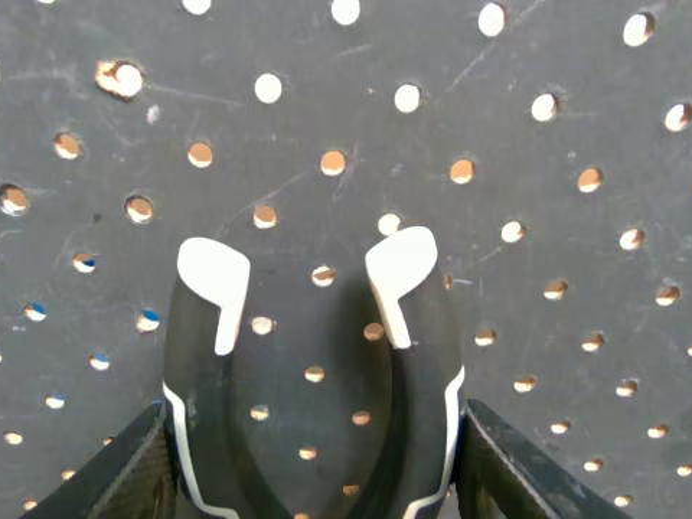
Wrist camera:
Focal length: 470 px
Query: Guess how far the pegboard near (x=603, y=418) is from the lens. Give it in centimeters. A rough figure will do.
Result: 12cm.
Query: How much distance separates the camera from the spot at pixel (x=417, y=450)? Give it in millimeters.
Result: 92mm.
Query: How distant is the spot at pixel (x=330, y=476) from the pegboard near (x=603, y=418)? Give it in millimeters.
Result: 71mm.
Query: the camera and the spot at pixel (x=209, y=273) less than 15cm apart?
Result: Yes.
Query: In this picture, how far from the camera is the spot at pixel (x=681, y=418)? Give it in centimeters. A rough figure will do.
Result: 12cm.
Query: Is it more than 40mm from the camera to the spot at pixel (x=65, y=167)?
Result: Yes.
